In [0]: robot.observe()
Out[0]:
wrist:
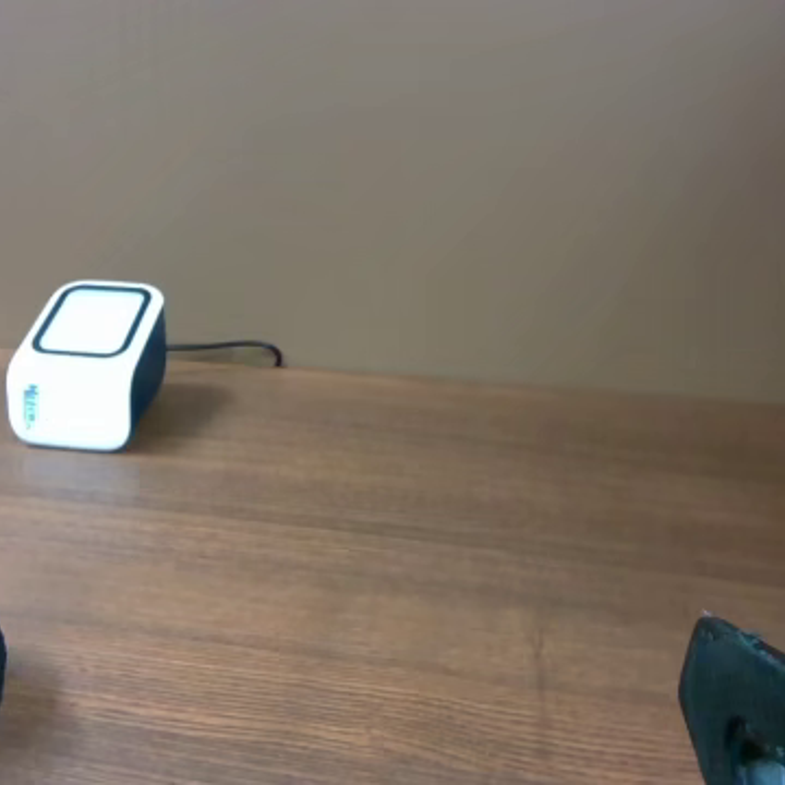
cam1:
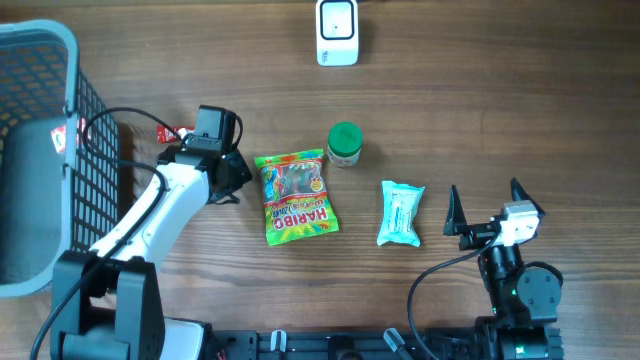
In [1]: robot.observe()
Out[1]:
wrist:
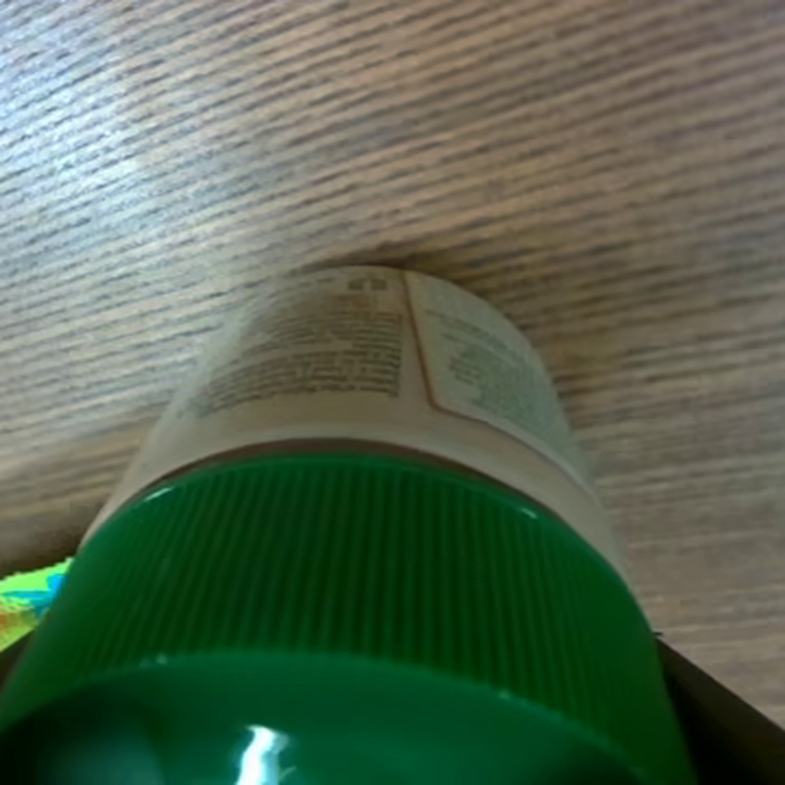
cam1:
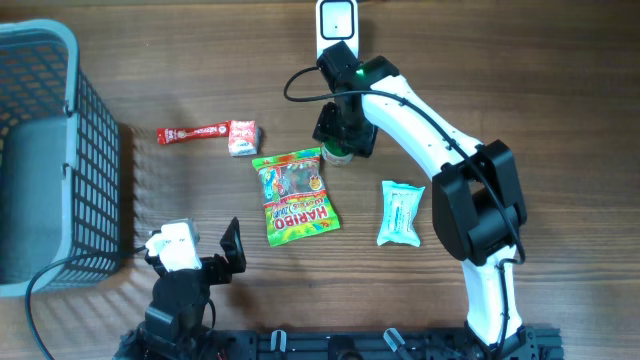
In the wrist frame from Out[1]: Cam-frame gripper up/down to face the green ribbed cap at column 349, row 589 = up
